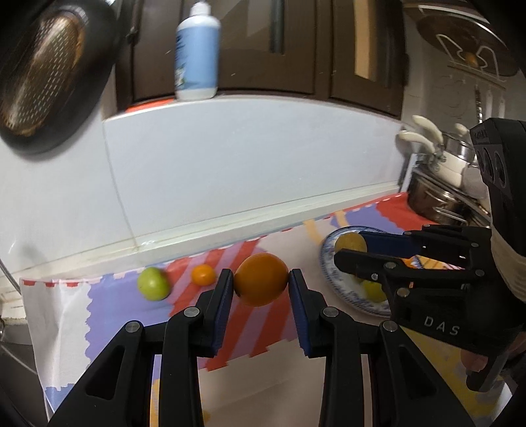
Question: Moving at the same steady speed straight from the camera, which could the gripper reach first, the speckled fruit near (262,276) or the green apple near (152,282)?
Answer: the speckled fruit

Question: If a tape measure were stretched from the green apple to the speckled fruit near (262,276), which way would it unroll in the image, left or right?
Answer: right

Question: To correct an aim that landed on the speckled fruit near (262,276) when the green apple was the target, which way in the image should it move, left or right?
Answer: left

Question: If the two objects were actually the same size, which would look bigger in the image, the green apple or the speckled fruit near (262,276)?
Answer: the speckled fruit

